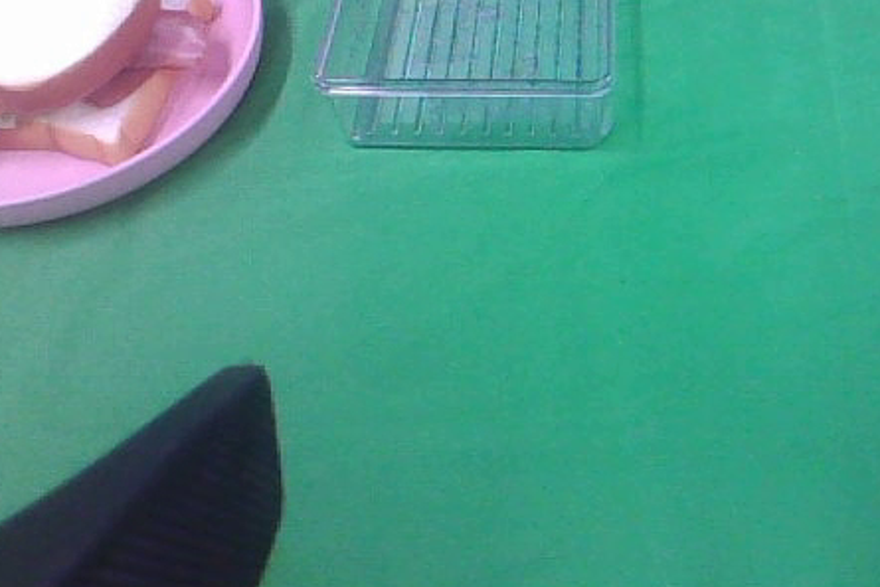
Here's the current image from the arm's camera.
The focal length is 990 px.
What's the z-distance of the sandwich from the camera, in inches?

Looks like 17.0 in.

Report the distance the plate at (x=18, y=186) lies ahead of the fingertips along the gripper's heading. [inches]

12.4 in forward.

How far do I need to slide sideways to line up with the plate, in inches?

Roughly 9.7 in left for the plate.

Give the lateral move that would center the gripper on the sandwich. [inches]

It's 8.5 in left.

